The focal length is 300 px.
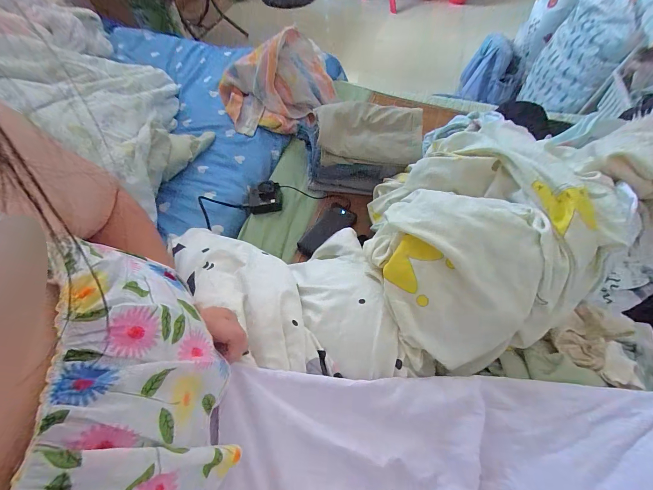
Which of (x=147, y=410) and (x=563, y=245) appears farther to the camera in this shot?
(x=563, y=245)

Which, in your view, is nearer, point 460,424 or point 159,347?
point 159,347

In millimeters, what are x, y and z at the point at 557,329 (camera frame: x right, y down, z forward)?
(355, 129, 454)

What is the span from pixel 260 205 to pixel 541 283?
598 millimetres

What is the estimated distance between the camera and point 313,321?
1.311 feet

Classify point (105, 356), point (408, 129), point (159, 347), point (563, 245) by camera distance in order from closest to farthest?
point (105, 356) < point (159, 347) < point (563, 245) < point (408, 129)

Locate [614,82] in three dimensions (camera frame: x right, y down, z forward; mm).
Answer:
(1046, -589, 1074)

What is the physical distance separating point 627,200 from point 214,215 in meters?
0.81

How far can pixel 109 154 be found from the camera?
0.67 metres

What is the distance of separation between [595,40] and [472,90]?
0.60m

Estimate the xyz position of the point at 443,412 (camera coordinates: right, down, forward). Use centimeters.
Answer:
(14.7, 21.0, 37.1)

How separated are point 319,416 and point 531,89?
180.6cm

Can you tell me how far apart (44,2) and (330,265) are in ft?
4.93

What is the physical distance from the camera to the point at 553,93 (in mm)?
1334

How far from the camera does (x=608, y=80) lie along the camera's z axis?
109.2cm

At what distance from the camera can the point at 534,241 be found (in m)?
0.41

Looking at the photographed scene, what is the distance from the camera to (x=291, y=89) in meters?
0.86

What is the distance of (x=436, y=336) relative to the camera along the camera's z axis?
403 millimetres

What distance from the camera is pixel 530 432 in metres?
0.37

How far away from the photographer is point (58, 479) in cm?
15.6

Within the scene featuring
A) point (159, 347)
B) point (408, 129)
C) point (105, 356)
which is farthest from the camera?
point (408, 129)

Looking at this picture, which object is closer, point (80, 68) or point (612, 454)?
point (612, 454)

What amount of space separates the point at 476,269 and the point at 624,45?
1280 mm
